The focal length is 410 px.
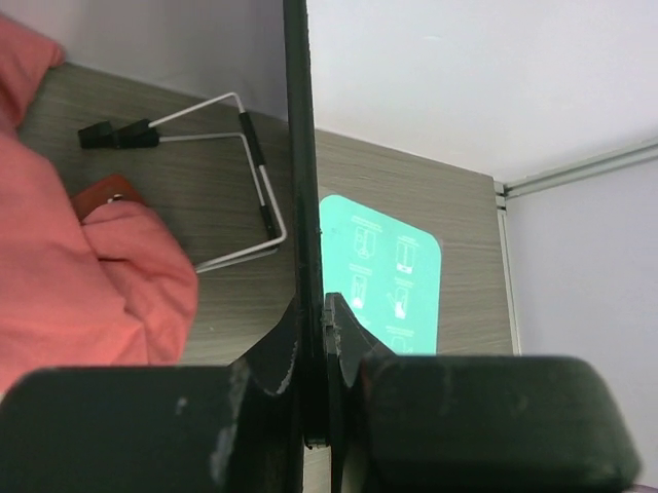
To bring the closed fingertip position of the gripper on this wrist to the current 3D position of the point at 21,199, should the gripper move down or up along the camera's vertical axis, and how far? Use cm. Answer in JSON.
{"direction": "up", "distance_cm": 5.4}

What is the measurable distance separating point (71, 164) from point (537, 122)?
601 mm

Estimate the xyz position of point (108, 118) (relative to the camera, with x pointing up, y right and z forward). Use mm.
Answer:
(132, -225, 407)

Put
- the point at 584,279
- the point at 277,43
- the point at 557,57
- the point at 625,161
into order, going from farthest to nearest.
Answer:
the point at 584,279 → the point at 625,161 → the point at 557,57 → the point at 277,43

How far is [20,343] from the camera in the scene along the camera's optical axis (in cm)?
28.4

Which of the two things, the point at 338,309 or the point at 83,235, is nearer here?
the point at 338,309

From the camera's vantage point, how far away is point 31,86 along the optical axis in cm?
35.6

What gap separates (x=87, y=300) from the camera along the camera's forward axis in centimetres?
30.6

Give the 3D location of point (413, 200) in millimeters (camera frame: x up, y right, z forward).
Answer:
(79, 138, 664)

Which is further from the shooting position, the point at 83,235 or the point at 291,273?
the point at 291,273

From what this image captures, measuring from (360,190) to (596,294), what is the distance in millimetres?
504

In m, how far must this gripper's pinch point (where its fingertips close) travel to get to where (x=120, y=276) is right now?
0.25

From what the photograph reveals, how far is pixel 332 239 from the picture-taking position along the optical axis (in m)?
0.55

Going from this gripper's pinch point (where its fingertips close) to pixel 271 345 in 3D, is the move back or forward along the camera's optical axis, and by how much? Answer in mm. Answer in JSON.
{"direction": "back", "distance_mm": 55}

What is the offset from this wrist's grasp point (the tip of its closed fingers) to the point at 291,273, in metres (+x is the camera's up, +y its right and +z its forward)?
(-0.013, -0.045, 0.354)

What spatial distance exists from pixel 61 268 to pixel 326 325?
0.28 metres

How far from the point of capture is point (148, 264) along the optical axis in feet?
1.13

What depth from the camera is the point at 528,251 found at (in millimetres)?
851

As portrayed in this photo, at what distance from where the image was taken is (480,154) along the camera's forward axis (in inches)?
27.66

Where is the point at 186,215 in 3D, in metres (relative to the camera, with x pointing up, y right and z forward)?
(0.037, -0.156, 0.439)

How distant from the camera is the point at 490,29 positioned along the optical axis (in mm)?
385

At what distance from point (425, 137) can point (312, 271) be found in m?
0.56

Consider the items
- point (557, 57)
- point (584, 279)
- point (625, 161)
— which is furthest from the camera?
point (584, 279)

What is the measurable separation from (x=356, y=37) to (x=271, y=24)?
82mm

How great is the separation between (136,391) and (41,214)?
1.096 ft

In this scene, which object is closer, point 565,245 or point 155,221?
point 155,221

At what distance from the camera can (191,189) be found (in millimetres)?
447
